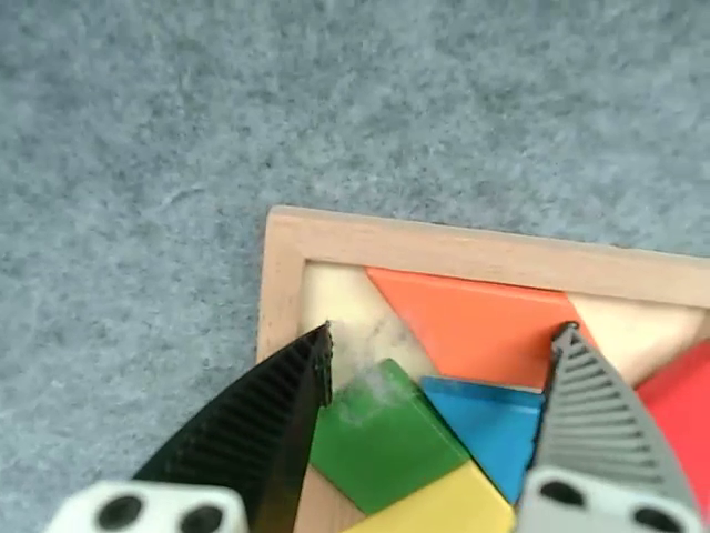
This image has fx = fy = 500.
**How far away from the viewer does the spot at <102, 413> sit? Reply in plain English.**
The picture puts the spot at <102, 413> at a depth of 142 millimetres.

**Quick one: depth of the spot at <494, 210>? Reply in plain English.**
The spot at <494, 210> lies at roughly 117 millimetres from the camera.

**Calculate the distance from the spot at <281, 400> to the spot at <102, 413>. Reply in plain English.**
distance from the spot at <281, 400> to the spot at <102, 413> is roughly 71 millimetres

